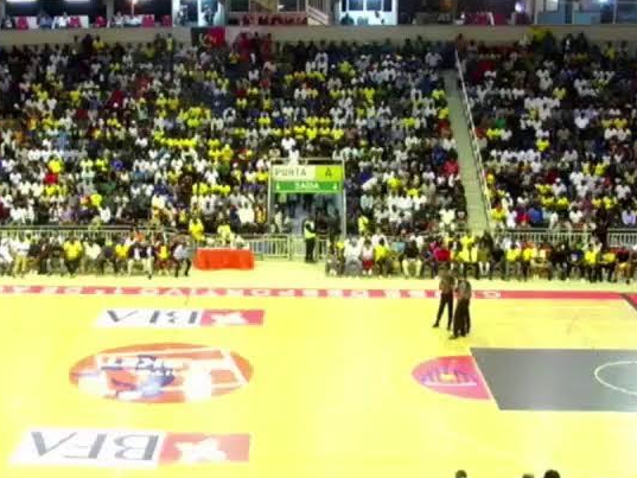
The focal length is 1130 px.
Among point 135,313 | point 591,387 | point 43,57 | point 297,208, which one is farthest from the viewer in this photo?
point 43,57

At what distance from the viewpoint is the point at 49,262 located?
31.0 meters

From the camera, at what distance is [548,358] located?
78.5 feet

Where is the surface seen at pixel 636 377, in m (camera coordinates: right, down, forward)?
(6.22, 2.74, 22.86)

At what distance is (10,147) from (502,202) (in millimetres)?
15563

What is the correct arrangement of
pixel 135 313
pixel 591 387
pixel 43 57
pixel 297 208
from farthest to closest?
1. pixel 43 57
2. pixel 297 208
3. pixel 135 313
4. pixel 591 387

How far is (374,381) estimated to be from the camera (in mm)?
22228

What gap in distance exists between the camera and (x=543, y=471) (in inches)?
711

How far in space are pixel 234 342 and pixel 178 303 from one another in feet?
12.0

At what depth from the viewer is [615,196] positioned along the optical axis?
3383 cm

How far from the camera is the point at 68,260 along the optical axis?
30649mm

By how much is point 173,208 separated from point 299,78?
28.1 ft

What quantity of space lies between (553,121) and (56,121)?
53.5ft

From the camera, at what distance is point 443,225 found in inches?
1268

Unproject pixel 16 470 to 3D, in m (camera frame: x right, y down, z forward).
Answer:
(-4.82, 3.69, 17.56)

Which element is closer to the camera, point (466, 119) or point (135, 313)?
point (135, 313)

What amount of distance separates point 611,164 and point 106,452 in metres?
21.5

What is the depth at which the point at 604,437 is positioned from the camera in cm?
1960

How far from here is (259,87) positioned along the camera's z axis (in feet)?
127

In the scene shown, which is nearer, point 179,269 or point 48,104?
point 179,269

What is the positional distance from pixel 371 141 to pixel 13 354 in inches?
628

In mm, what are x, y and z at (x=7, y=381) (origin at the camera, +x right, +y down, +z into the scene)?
(-6115, 2802, 21712)
